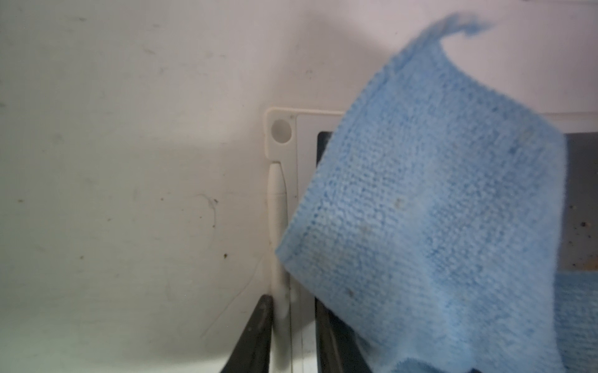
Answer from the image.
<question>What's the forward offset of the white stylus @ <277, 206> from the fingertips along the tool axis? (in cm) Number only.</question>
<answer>0.6</answer>
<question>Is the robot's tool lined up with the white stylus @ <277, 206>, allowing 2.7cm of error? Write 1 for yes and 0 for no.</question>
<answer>0</answer>
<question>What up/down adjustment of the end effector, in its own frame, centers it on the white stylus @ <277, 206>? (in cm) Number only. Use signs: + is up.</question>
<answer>4.4</answer>
